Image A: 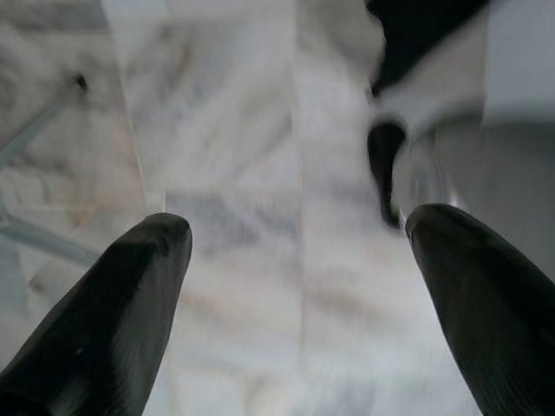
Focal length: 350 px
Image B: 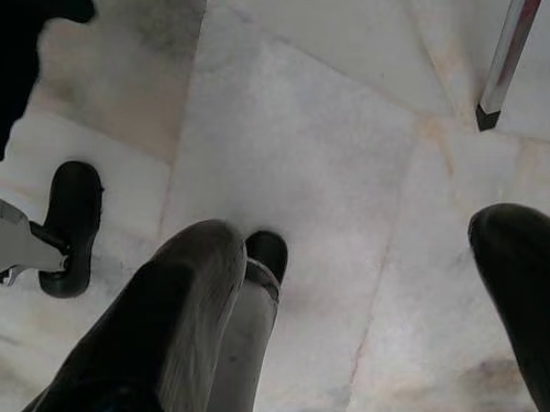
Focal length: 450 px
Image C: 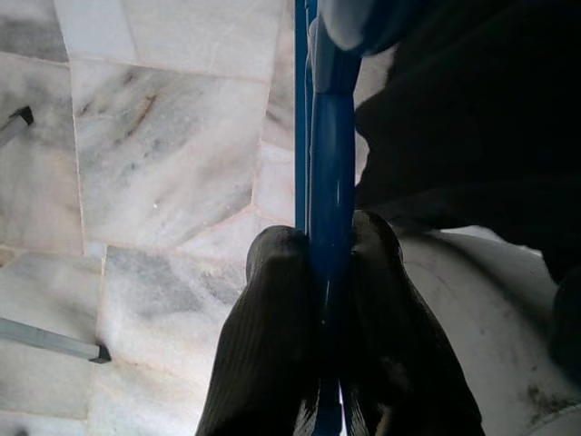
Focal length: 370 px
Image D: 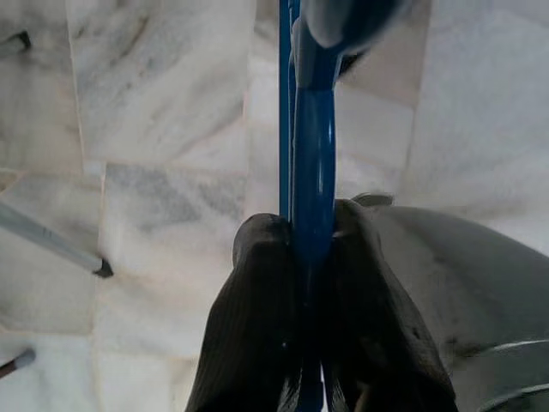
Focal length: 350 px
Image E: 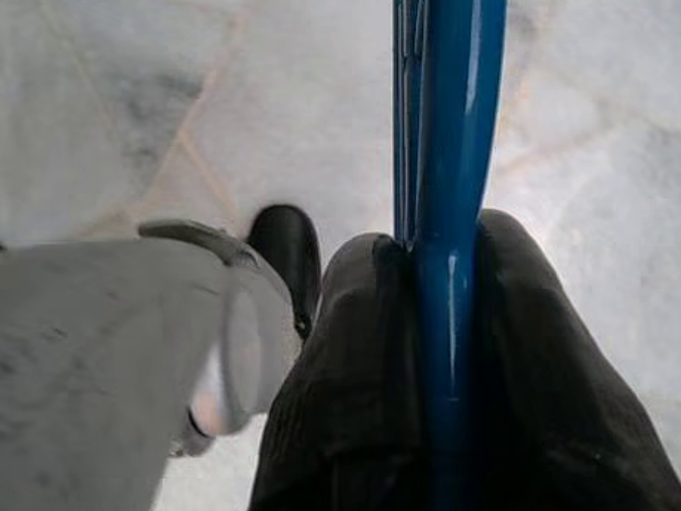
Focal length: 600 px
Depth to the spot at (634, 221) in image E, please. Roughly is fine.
63 cm
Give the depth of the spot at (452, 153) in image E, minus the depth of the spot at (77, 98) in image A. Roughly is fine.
-63 cm
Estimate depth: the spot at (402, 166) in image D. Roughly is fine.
64 cm
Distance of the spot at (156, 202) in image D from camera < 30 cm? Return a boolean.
false
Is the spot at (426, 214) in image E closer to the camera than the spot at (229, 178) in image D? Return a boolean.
true
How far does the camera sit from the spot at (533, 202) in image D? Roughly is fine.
64 cm
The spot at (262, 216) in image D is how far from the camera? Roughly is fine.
8 cm
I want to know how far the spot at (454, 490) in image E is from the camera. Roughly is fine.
7 cm
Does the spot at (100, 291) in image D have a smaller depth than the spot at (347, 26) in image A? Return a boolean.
false
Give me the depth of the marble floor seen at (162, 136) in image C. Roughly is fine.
66 cm
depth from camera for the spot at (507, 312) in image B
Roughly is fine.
8 cm
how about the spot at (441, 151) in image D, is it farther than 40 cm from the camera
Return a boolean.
true
